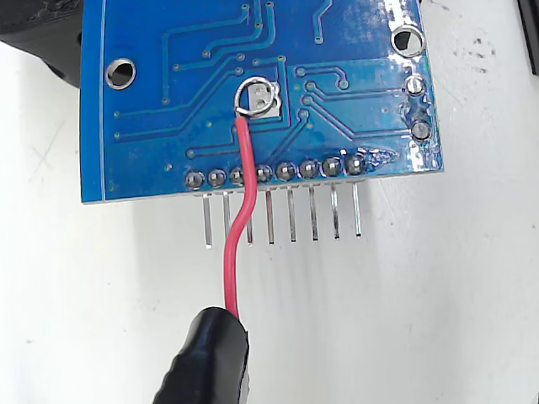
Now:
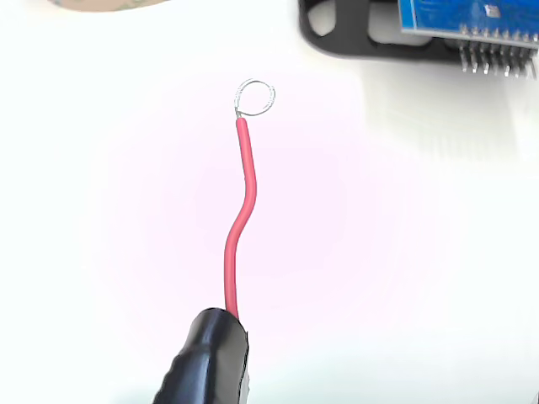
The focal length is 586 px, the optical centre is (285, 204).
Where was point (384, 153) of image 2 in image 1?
[163, 281]
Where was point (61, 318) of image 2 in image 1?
out of view
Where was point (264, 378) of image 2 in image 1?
out of view
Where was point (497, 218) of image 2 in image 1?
[331, 364]
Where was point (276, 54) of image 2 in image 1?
[18, 125]
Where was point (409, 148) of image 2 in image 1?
[197, 268]
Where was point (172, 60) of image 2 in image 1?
out of view
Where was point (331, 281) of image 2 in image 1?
out of view
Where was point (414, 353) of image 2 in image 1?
out of view
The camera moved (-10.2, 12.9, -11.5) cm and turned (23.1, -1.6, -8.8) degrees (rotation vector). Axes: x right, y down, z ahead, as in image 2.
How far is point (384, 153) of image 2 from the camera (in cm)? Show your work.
In image 1: (163, 281)
Lens distortion: small
Corrected for the turn = (163, 281) rotated by (-23.1, 1.6, 8.8) degrees = (132, 525)
Disparity in y = 525 - 153 = 372 px
Pixels from centre = 525 - 204 = 321 px
Depth = (focal length × move down - pixels from centre × move ahead) / disparity = (586 × 12.9 - 321 × (-11.5)) / 372 = (7559.4 - (-3691.5)) / 372 = 11250.9 / 372 = 30.2 cm
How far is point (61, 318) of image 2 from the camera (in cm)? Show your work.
In image 1: out of view, so can't triangulate
Depth ≈ 26.8 cm
